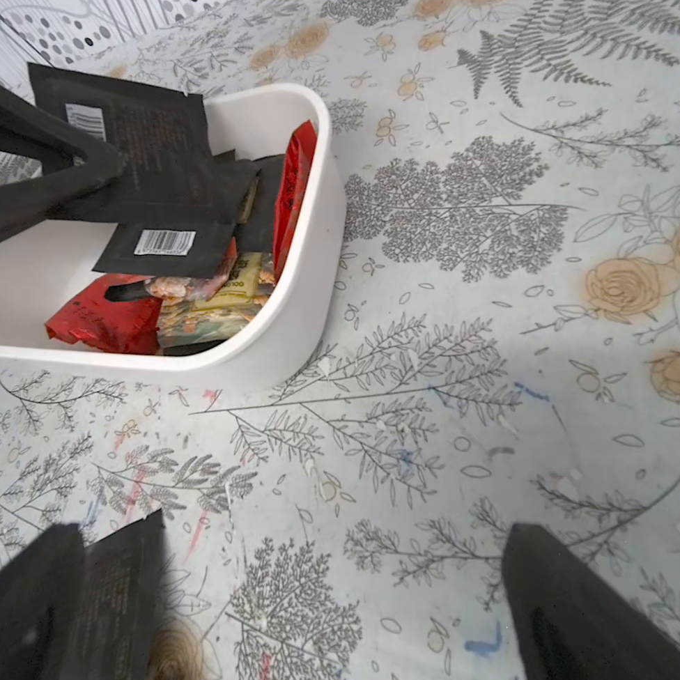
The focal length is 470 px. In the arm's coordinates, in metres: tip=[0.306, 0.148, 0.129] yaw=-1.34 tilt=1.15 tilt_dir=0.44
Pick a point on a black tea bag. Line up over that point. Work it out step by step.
Black tea bag: at (153, 139)
Where the gripper would land: (419, 601)
Error right in the picture ≈ -0.092 m
Error up in the picture ≈ 0.191 m
Picture right, in the arm's axes = (cos(yaw), sin(yaw)) = (cos(-1.34), sin(-1.34)) = (0.229, -0.973)
Picture up, in the arm's axes = (-sin(yaw), cos(yaw)) = (0.973, 0.229)
Move = error right · picture right + error up · picture up = -0.092 · (0.229, -0.973) + 0.191 · (0.973, 0.229) = (0.165, 0.133) m
New position = tip + move = (0.306, 0.148) + (0.165, 0.133) = (0.471, 0.281) m
Length of the move = √(0.165² + 0.133²) = 0.212 m
Lined up already (within 0.02 m)? 0.212 ≥ 0.02, so no
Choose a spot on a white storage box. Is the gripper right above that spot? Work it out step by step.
White storage box: at (245, 363)
Where the gripper would land: (419, 601)
Error right in the picture ≈ -0.053 m
Error up in the picture ≈ 0.080 m
Picture right, in the arm's axes = (cos(yaw), sin(yaw)) = (cos(-1.34), sin(-1.34)) = (0.229, -0.973)
Picture up, in the arm's axes = (-sin(yaw), cos(yaw)) = (0.973, 0.229)
Move = error right · picture right + error up · picture up = -0.053 · (0.229, -0.973) + 0.080 · (0.973, 0.229) = (0.066, 0.070) m
New position = tip + move = (0.306, 0.148) + (0.066, 0.070) = (0.372, 0.218) m
Length of the move = √(0.066² + 0.070²) = 0.096 m
Lined up (within 0.02 m)? 0.096 ≥ 0.02, so no
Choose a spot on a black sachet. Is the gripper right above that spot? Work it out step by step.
Black sachet: at (117, 590)
Where the gripper would land: (419, 601)
Error right in the picture ≈ -0.142 m
Error up in the picture ≈ 0.008 m
Picture right, in the arm's axes = (cos(yaw), sin(yaw)) = (cos(-1.34), sin(-1.34)) = (0.229, -0.973)
Picture up, in the arm's axes = (-sin(yaw), cos(yaw)) = (0.973, 0.229)
Move = error right · picture right + error up · picture up = -0.142 · (0.229, -0.973) + 0.008 · (0.973, 0.229) = (-0.025, 0.140) m
New position = tip + move = (0.306, 0.148) + (-0.025, 0.140) = (0.281, 0.288) m
Length of the move = √((-0.025)² + 0.140²) = 0.142 m
Lined up (within 0.02 m)? 0.142 ≥ 0.02, so no
